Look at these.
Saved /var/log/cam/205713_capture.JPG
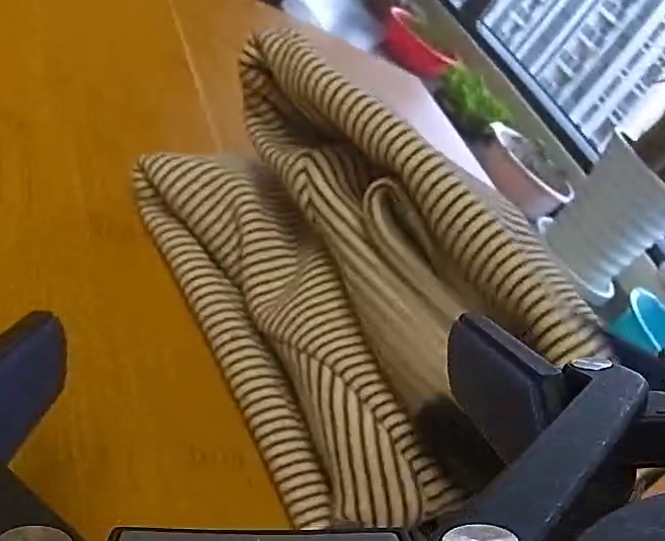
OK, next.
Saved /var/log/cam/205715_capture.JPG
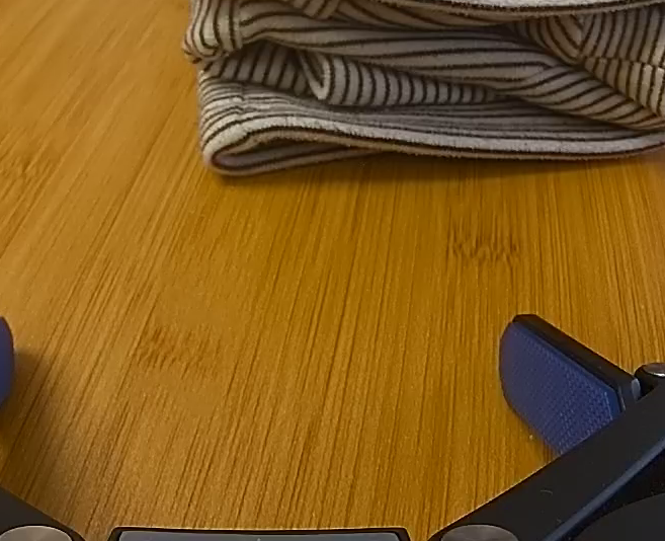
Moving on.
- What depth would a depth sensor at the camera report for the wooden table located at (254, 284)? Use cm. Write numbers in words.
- Eighteen centimetres
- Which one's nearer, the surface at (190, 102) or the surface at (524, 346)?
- The surface at (524, 346)
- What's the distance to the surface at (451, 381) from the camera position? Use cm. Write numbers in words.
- Sixteen centimetres
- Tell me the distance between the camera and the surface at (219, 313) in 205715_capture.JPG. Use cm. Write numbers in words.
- Seventeen centimetres
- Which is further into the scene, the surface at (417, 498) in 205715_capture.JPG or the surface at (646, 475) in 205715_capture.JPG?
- The surface at (417, 498) in 205715_capture.JPG
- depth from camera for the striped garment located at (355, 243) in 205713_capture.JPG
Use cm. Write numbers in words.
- Twenty-two centimetres
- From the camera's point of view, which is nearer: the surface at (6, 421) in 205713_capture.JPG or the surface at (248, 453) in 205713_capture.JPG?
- The surface at (6, 421) in 205713_capture.JPG
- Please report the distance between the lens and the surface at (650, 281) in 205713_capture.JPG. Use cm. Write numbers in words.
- Two hundred thirteen centimetres
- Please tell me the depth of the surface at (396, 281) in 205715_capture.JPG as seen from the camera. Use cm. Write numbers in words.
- Eighteen centimetres
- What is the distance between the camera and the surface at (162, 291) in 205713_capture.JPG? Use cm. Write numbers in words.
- Twenty-six centimetres
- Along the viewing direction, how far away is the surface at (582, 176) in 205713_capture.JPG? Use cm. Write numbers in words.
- Two hundred fifty-two centimetres
